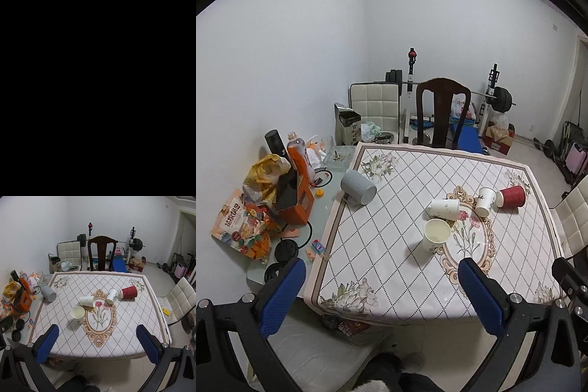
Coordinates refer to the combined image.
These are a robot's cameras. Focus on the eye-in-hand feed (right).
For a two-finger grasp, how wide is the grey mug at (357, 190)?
0.123m

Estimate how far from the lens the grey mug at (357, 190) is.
0.584m

